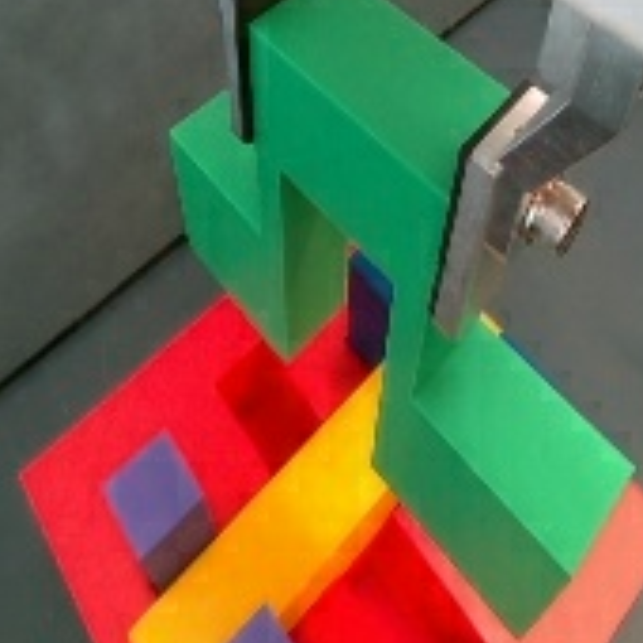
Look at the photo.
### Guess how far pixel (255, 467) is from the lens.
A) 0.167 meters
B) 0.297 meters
B

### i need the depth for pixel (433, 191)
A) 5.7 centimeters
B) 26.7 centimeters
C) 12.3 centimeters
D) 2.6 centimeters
C

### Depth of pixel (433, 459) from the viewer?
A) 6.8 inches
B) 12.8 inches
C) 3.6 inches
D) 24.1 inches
A

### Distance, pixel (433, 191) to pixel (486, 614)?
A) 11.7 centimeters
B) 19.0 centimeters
B

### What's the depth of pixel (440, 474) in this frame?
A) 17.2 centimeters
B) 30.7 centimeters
A

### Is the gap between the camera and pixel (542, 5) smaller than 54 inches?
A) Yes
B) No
A

